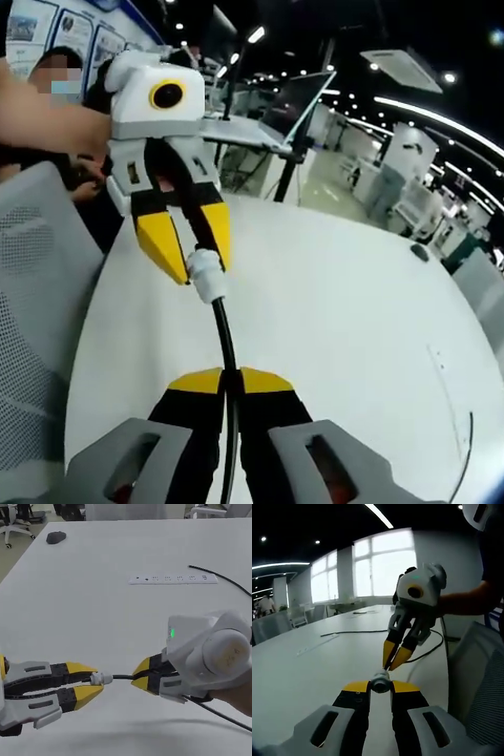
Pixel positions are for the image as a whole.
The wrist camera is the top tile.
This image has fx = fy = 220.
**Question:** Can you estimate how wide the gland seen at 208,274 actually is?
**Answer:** 0.8 inches.

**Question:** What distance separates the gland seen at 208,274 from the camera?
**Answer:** 5.0 inches.

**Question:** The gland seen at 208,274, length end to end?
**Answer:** 1.2 inches.

